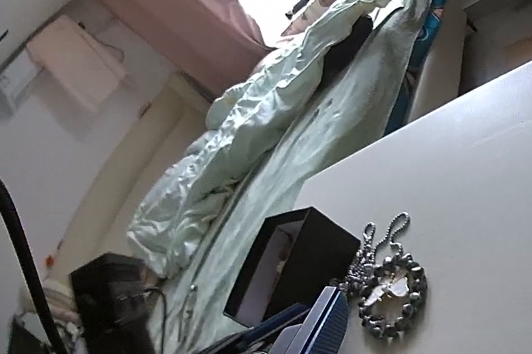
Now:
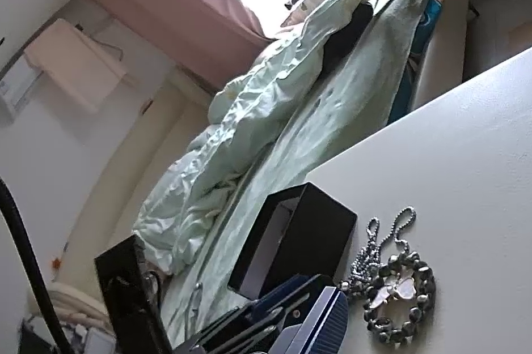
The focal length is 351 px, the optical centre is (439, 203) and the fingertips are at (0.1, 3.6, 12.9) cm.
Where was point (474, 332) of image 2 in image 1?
[464, 327]
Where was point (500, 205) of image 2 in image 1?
[491, 212]
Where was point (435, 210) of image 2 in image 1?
[429, 216]
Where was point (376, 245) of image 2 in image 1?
[371, 248]
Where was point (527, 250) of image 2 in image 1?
[516, 253]
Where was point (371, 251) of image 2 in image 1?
[367, 253]
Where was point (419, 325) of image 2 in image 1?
[411, 320]
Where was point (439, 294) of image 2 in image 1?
[430, 292]
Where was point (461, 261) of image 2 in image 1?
[453, 263]
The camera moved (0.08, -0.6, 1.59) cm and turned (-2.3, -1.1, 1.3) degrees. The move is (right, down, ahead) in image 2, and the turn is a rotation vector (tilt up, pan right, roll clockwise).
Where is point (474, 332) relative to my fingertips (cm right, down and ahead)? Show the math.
Match in image 1: (464, 327)
Lens distortion: small
Corrected for the turn = (464, 327) rotated by (2.3, 1.1, -1.3) degrees = (473, 311)
Shift in y = 311 - 332 = -21 px
Pixels from centre = 311 - 203 = 108 px
Depth = (focal length × move down - pixels from centre × move ahead) / shift = (351 × (-0.6) - 108 × 1.59) / (-21) = (-210.6 - 171.72) / (-21) = -382.32 / (-21) = 18.2 cm
Right of the camera ≈ 1.9 cm
Down from the camera ≈ 7.1 cm
From the fingertips = (right, down, depth) - fingertips = (1.9, 7.1, 18.2) - (0.1, 3.6, 12.9) = (1.8, 3.5, 5.3) cm
Would the fingertips close on that exact spot? no
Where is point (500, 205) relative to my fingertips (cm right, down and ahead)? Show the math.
Match in image 1: (491, 212)
Lens distortion: small
Corrected for the turn = (491, 212) rotated by (2.3, 1.1, -1.3) degrees = (498, 197)
Shift in y = 197 - 205 = -8 px, too small to triangulate
Estimated depth ≈ 21.0 cm
Right of the camera = (x - centre x) × depth / focal length = (500 - 439) × 21.0 / 351 = 3.6 cm
Down from the camera = (y - centre y) × depth / focal length = (205 - 203) × 21.0 / 351 = 0.1 cm
From the fingertips = (right, down, depth) - fingertips = (3.6, 0.1, 21.0) - (0.1, 3.6, 12.9) = (3.5, -3.5, 8.1) cm
Would the fingertips close on that exact spot? no
